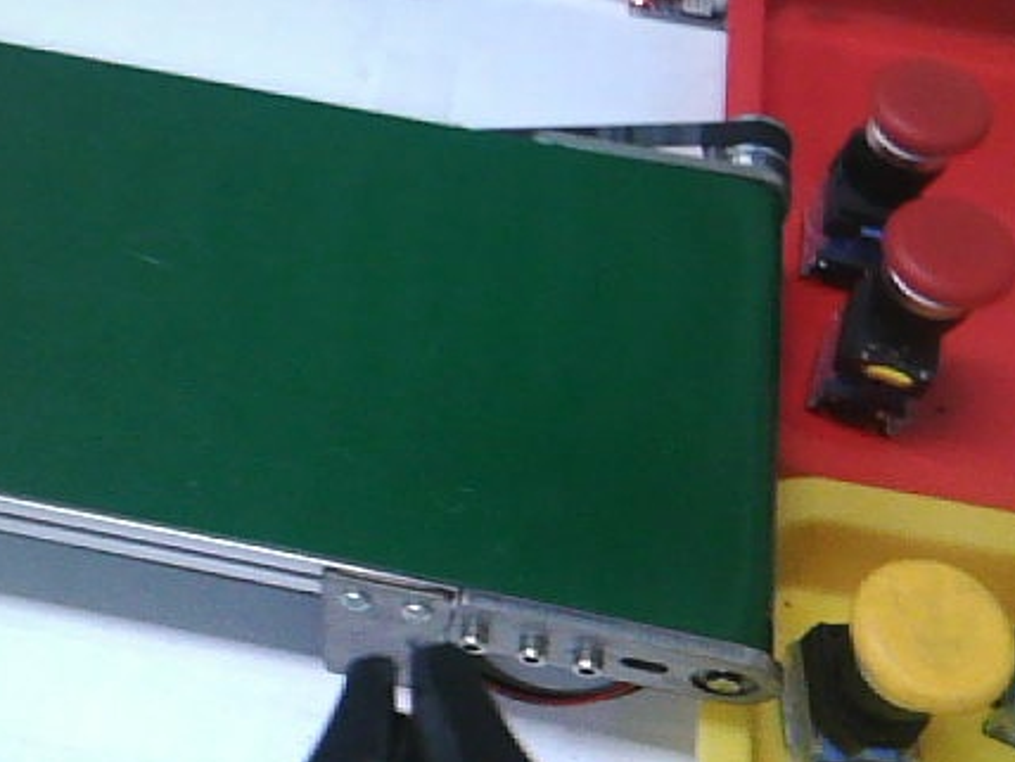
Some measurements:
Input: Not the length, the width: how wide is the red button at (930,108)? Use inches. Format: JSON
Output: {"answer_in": 1.4}
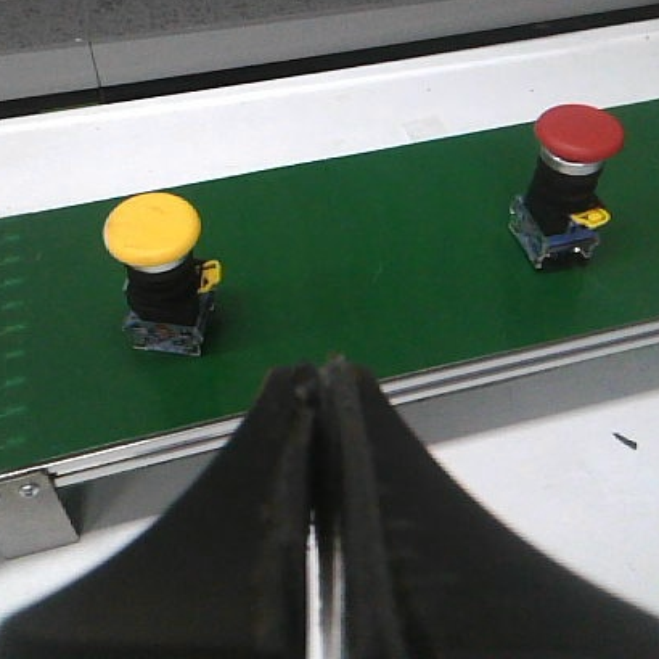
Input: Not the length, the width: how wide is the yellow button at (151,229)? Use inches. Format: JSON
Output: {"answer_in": 1.5}
